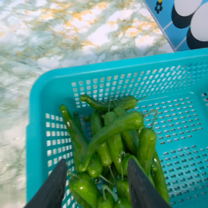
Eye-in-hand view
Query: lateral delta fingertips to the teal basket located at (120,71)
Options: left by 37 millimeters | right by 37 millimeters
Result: right by 37 millimeters
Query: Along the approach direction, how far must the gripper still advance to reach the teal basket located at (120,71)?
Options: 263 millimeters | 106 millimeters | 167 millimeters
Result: 106 millimeters
